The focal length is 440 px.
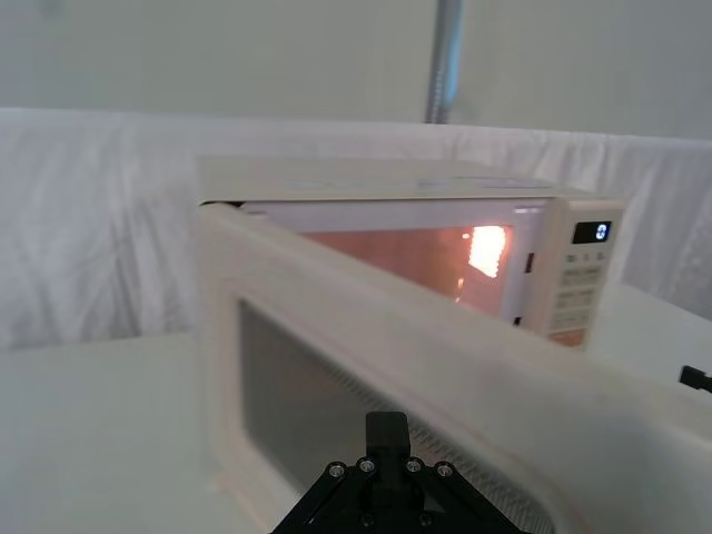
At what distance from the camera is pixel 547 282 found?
1.519ft

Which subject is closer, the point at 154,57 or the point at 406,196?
the point at 406,196

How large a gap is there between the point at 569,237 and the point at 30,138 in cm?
66.7

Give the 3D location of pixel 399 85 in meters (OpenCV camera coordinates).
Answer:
(0.088, -0.395, 0.948)

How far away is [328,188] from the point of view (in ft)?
1.366

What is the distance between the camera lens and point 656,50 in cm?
110.8

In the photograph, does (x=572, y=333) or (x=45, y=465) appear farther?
(x=572, y=333)

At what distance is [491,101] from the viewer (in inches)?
40.32

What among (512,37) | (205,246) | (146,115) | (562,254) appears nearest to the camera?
(205,246)

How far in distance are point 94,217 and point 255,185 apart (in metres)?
0.348

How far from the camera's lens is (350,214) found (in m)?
0.366

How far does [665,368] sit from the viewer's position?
628 mm

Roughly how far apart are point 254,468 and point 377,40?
848 millimetres

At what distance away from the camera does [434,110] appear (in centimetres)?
98.2

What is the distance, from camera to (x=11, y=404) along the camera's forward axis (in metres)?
0.488

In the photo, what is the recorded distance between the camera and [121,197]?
625mm

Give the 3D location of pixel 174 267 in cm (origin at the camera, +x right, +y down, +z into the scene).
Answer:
(-28.7, -0.1, 68.3)

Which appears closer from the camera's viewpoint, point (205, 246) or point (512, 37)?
point (205, 246)

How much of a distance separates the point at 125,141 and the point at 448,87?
0.678 m

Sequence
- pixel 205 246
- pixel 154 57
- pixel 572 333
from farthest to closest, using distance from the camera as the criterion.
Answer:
pixel 154 57
pixel 572 333
pixel 205 246

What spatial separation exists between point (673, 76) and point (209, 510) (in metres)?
1.422

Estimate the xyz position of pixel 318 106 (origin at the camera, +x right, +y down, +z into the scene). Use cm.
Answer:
(-8.4, -33.6, 91.3)

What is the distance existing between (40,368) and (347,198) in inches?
18.42
